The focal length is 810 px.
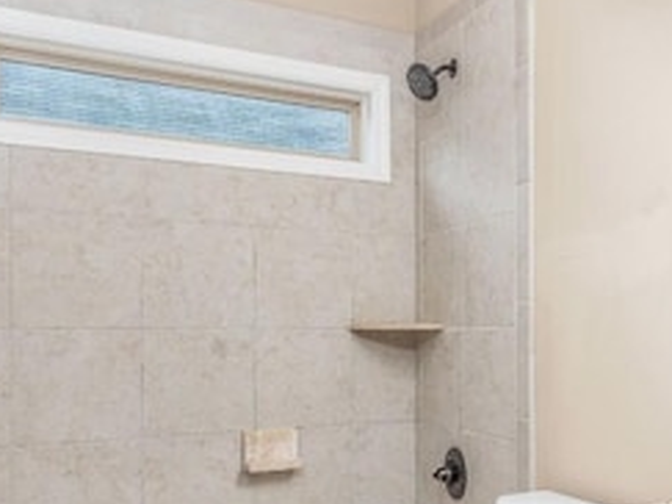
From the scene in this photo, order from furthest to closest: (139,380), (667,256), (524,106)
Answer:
1. (139,380)
2. (524,106)
3. (667,256)

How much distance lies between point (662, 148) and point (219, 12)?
1629 mm

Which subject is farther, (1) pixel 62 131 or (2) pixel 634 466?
(1) pixel 62 131

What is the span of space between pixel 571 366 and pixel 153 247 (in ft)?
4.47

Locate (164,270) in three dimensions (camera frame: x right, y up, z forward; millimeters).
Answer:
(-499, -68, 2724)

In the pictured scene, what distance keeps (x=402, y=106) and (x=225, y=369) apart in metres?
1.11

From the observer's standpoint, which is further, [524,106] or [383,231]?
[383,231]

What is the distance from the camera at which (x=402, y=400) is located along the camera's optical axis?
2.90 metres

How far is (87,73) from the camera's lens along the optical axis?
2804mm

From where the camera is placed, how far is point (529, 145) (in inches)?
87.7

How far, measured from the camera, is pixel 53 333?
2.62 metres

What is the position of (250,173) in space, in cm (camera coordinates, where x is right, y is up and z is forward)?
(-25, 24, 283)

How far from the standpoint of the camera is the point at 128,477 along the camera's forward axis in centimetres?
263

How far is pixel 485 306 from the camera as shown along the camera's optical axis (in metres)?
2.44

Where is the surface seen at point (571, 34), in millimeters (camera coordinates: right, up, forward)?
(612, 564, 2101)

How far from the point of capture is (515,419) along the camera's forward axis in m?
2.22

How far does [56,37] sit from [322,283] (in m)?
1.03

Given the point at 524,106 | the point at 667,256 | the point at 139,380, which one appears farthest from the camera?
the point at 139,380

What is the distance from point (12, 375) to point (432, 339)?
4.08 ft

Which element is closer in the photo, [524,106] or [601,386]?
[601,386]

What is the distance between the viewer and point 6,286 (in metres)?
2.60

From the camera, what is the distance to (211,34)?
9.37 feet

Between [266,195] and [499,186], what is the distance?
0.82 meters
